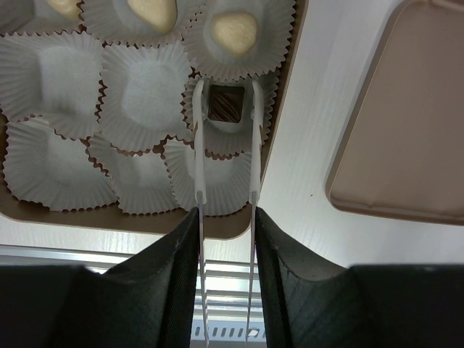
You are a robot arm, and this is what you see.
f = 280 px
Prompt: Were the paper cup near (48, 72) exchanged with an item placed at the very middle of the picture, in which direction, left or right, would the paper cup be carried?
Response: right

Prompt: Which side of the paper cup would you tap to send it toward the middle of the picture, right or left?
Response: left

